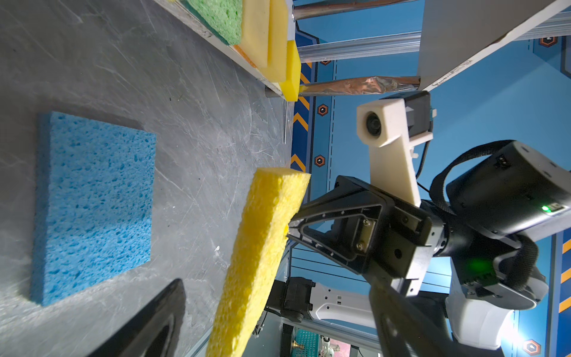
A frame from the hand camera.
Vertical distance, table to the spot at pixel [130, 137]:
1.6 centimetres
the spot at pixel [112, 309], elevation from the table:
0.0 centimetres
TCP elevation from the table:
17.0 centimetres
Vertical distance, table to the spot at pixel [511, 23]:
33.2 centimetres
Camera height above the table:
19.6 centimetres
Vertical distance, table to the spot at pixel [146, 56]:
0.0 centimetres
